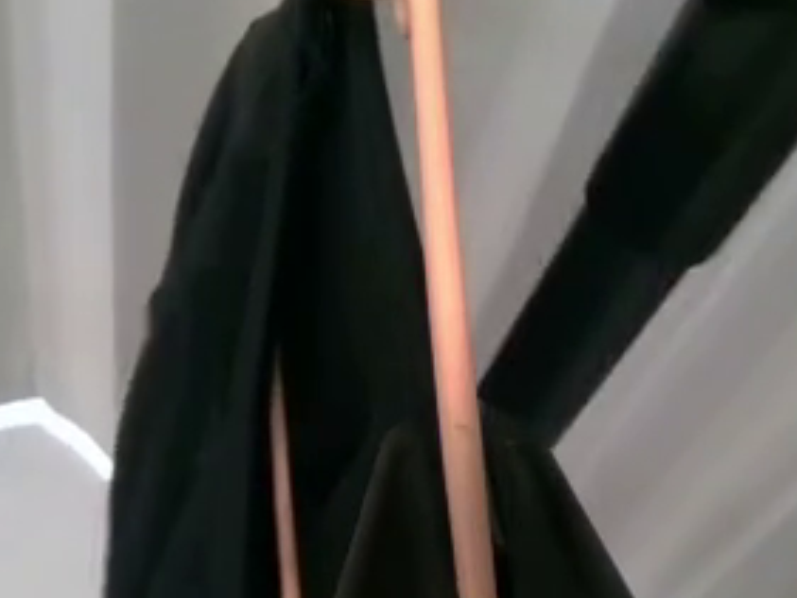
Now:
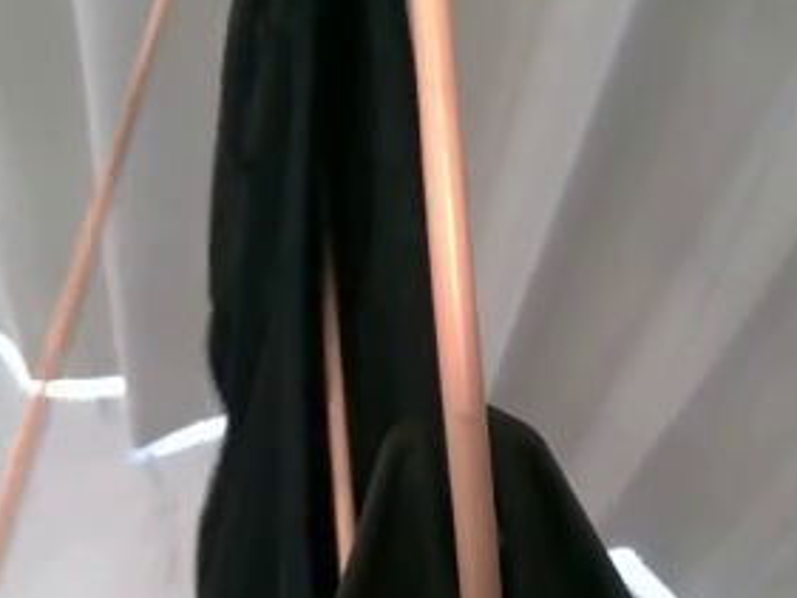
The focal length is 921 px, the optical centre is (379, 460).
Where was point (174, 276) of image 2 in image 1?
out of view
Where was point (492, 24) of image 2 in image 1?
[233, 5]
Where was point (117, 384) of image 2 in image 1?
out of view
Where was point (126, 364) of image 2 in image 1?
out of view
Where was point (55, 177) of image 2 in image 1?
out of view
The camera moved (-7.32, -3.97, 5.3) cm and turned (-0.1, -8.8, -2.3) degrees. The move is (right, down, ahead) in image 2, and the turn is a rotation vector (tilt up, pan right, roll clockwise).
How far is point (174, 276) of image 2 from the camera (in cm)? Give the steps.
In image 1: out of view, so can't triangulate
Estimated depth ≈ 102.0 cm
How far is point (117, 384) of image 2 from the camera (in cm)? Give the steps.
In image 1: out of view, so can't triangulate
Estimated depth ≈ 122.8 cm
